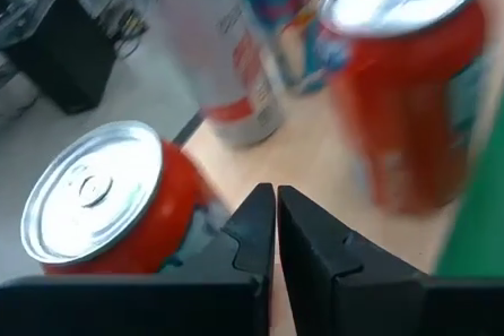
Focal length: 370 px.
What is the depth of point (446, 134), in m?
0.149
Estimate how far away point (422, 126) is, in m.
0.143
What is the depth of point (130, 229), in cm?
10.3
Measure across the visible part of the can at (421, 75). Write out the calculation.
True size ≈ 5.5 cm
Edges: (328, 75), (481, 75)
Apparent size = 481 − 328 = 153 px
